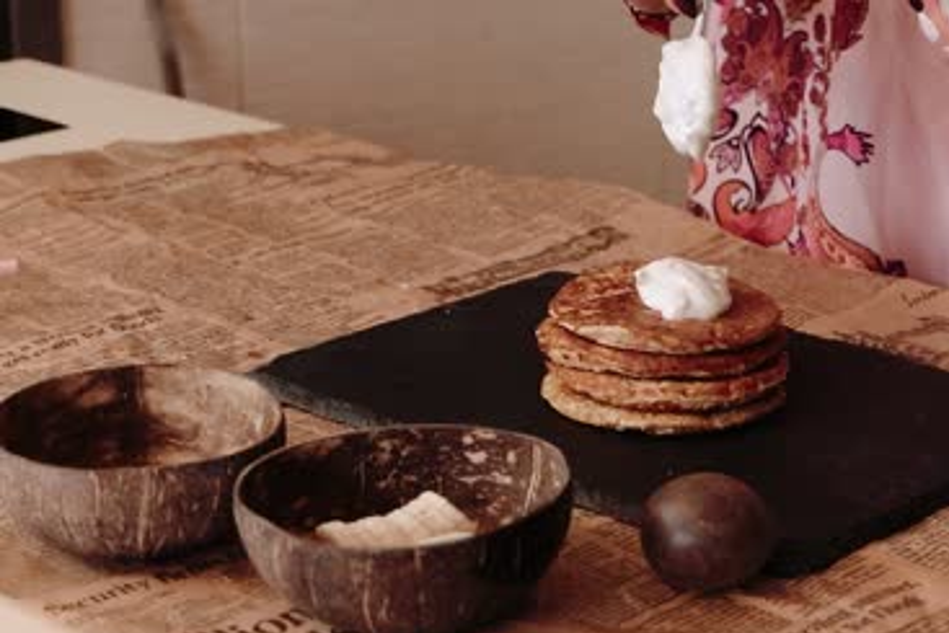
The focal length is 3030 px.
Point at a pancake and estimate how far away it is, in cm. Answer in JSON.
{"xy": [652, 363], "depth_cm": 138.2}
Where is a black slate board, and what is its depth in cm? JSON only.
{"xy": [800, 453], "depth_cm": 137.0}
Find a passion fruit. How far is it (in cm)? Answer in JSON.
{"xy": [707, 533], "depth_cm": 120.9}
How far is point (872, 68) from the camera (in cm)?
167.7
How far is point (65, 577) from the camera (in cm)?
123.5
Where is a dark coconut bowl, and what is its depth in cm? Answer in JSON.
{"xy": [389, 484], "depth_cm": 125.5}
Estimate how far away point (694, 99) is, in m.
1.488
